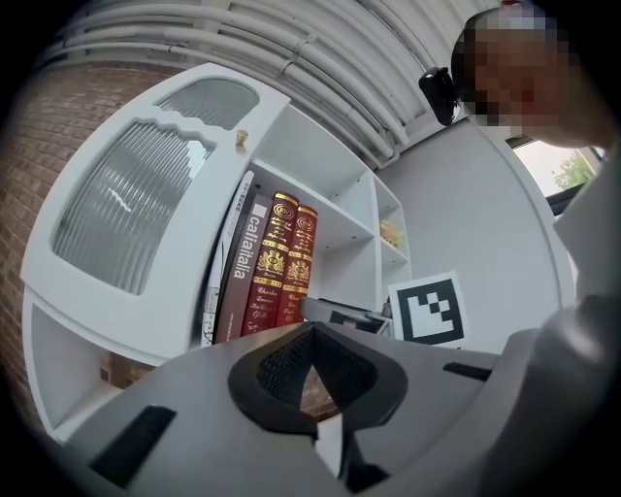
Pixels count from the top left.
What's the depth to the surface at (x=258, y=213)?
Answer:
22.4 cm
Who is nearer to the camera, the surface at (x=418, y=298) or the surface at (x=183, y=278)?
Answer:
the surface at (x=418, y=298)
Please tell me the depth of the surface at (x=436, y=217) as seen from the camera.
Answer:
78.3 cm
In terms of distance from the camera, does the surface at (x=382, y=184) exceed the surface at (x=238, y=226)?
Answer:
yes
